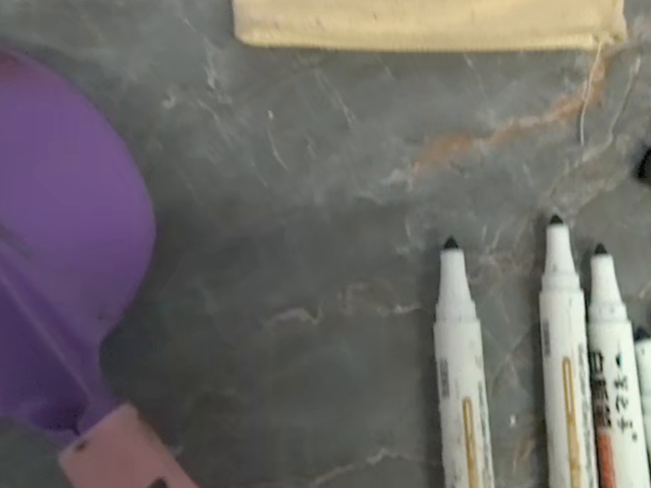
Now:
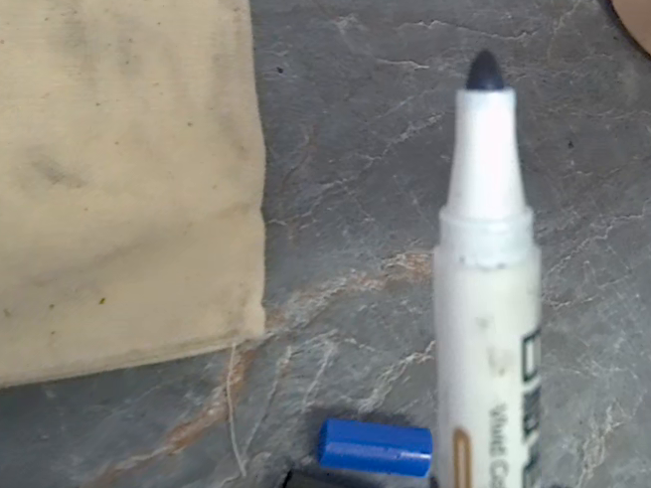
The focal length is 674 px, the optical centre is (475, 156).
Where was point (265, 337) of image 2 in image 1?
[621, 46]
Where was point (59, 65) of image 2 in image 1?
out of view
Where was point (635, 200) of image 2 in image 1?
out of view
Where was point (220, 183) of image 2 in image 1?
out of view
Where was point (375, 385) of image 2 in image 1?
out of view
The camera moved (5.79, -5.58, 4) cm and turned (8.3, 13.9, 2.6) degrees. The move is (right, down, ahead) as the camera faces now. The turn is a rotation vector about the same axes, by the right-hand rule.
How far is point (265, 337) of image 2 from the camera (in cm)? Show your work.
In image 1: (621, 46)
Lens distortion: small, but non-square pixels can throw off triangulation
Depth: about 21.4 cm
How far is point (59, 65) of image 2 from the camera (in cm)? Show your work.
In image 1: out of view, so can't triangulate
Depth: about 21.1 cm
